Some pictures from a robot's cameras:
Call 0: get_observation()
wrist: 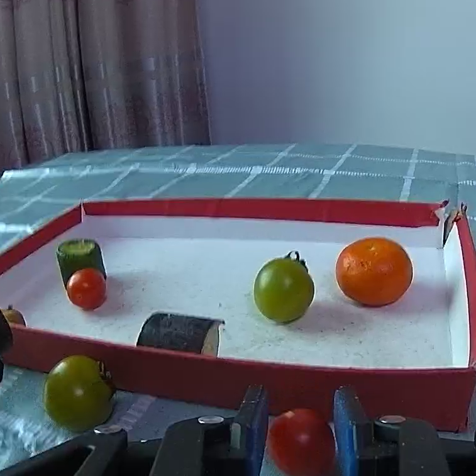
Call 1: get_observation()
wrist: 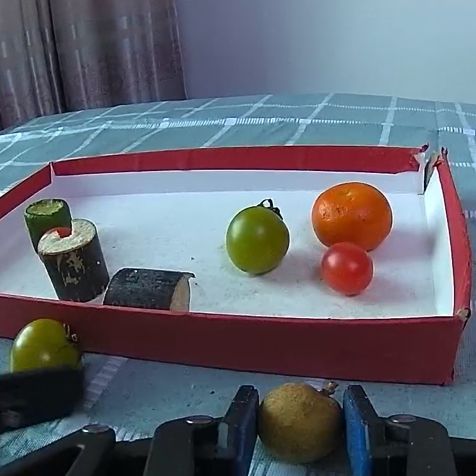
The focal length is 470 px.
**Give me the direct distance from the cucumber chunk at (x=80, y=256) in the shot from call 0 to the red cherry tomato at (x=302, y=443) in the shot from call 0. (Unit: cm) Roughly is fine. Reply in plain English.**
The actual distance between the cucumber chunk at (x=80, y=256) in the shot from call 0 and the red cherry tomato at (x=302, y=443) in the shot from call 0 is close to 22 cm.

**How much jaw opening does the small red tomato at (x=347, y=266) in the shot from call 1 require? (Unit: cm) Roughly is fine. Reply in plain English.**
The real width of the small red tomato at (x=347, y=266) in the shot from call 1 is roughly 3 cm.

